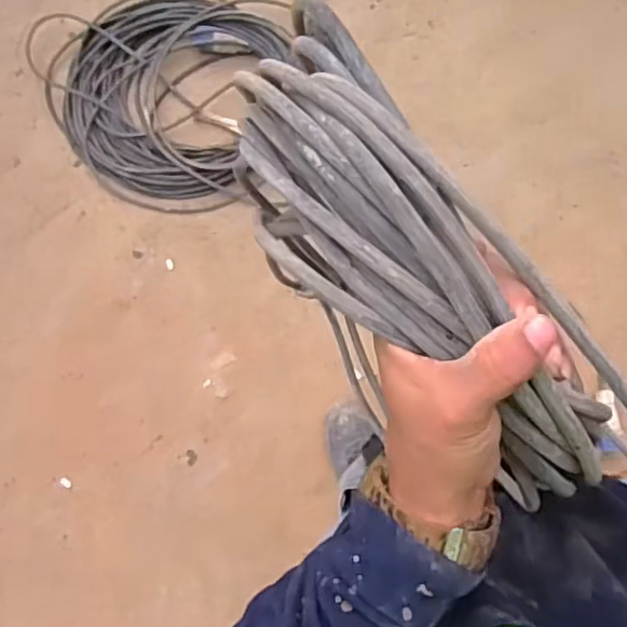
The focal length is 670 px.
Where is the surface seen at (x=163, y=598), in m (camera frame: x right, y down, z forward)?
(-0.299, 0.572, 1.403)

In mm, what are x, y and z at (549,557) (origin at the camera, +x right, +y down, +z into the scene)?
(132, 134, 373)

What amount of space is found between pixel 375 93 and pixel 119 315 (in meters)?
1.23

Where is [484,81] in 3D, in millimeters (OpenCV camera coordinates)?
(347, -471, 1325)

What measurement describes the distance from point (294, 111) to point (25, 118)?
1330mm

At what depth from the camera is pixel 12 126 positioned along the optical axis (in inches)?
57.47

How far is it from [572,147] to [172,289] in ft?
2.84

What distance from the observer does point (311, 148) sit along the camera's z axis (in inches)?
12.24

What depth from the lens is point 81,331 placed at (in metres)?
1.45

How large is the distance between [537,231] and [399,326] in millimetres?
1133

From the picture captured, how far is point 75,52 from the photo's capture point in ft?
4.69

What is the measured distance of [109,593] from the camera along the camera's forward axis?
4.606 feet

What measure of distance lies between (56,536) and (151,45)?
103.0 cm

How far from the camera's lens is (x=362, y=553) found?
1.061 feet

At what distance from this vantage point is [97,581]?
4.605 ft

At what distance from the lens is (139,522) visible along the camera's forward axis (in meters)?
1.41

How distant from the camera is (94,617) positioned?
140.2 centimetres
